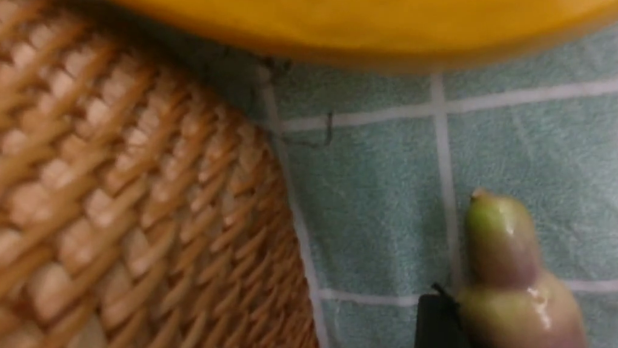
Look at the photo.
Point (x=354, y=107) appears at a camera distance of 12.5 centimeters.
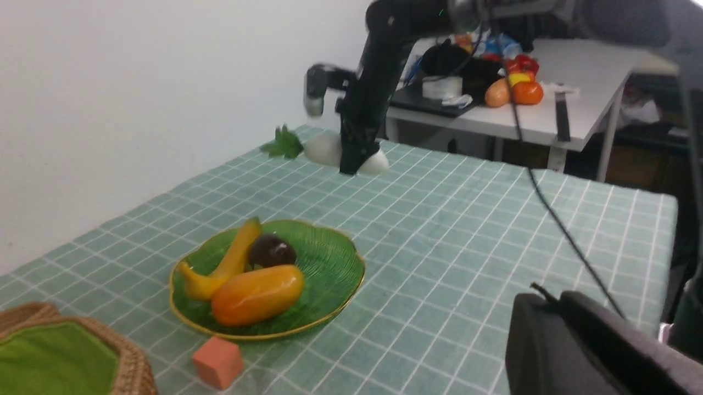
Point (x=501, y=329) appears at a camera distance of 59.4 centimeters.
